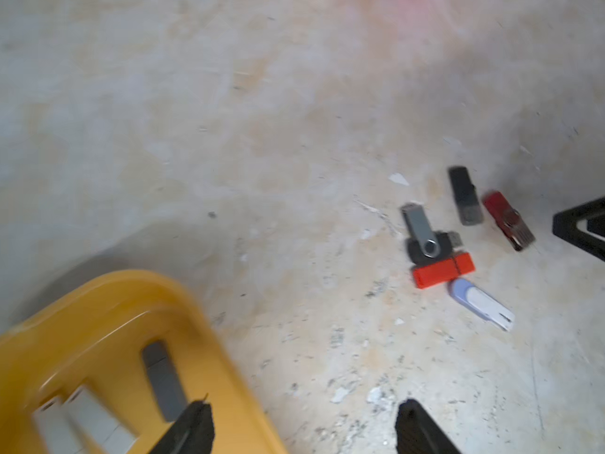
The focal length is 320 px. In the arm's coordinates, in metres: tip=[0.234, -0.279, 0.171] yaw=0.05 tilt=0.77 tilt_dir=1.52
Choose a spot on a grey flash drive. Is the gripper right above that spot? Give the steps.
Grey flash drive: at (163, 380)
Where the gripper would land: (292, 367)
Gap right in the image ≈ -0.094 m
Gap up in the image ≈ -0.006 m
Image right, in the arm's axes = (cos(yaw), sin(yaw)) = (cos(0.05), sin(0.05)) = (0.999, 0.050)
Image up, in the arm's axes = (-sin(yaw), cos(yaw)) = (-0.050, 0.999)
Move = gap right · image right + gap up · image up = -0.094 · (0.999, 0.050) + (-0.006) · (-0.050, 0.999) = (-0.094, -0.011) m
Goal = tip + move = (0.234, -0.279) + (-0.094, -0.011) = (0.140, -0.290) m
Distance to move = √((-0.094)² + (-0.011)²) = 0.095 m
Lined up (within 0.02 m)? 0.095 ≥ 0.02, so no
